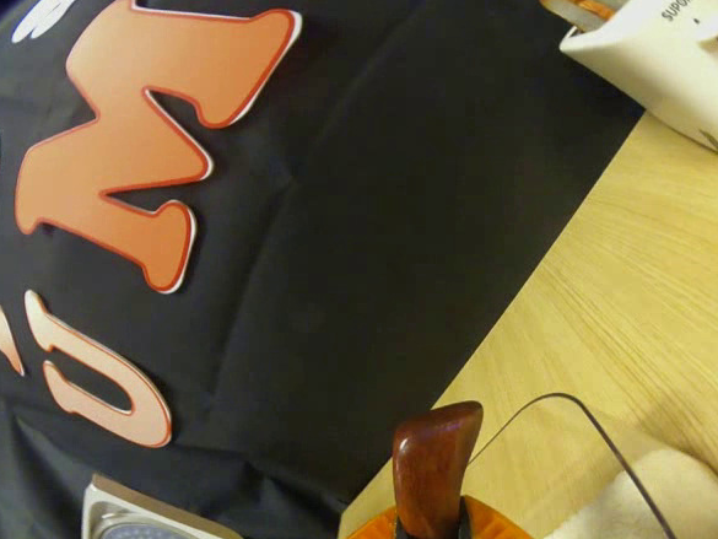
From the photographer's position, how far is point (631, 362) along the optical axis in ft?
0.74

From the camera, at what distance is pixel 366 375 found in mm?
505

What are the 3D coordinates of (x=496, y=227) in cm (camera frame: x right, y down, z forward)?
(15.3, -5.7, 42.8)

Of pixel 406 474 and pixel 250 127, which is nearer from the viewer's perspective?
pixel 406 474

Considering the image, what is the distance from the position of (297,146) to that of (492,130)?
0.20 m

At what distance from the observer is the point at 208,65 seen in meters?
0.34

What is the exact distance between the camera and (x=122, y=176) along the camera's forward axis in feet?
1.28

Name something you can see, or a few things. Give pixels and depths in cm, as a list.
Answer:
- brown wooden spoon (432, 470): 9.6 cm

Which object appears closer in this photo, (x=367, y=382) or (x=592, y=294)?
(x=592, y=294)

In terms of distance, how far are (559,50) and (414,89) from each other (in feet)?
0.56

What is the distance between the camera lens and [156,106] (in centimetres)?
35.9

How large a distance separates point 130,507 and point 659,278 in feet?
1.95

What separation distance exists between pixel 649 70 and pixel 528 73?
19.8 centimetres

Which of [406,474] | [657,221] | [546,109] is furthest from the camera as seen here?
[546,109]

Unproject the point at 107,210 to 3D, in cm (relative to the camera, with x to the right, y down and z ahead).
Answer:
(-30.7, -9.4, 40.7)

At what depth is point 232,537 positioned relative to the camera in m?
0.37

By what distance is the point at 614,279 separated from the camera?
0.965 feet

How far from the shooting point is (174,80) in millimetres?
348
